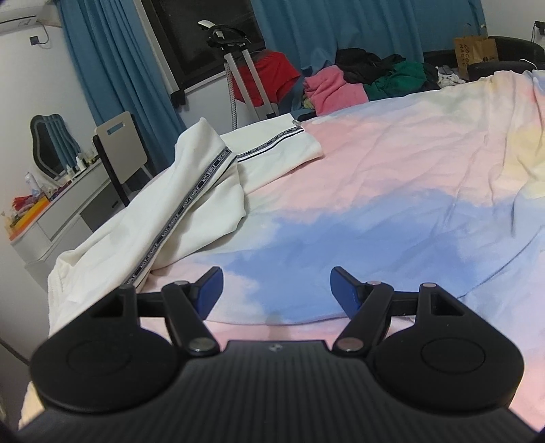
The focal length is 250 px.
For this image, determine the depth of the spot at pixel (354, 179). 379 mm
Tell me the distance from the viewpoint to the spot at pixel (454, 147). 344 mm
Between the spot at pixel (196, 227) and the spot at pixel (269, 33), which is nearer the lens? The spot at pixel (196, 227)
Which object, the spot at pixel (473, 251) or the spot at pixel (281, 45), has more distance to the camera? The spot at pixel (281, 45)
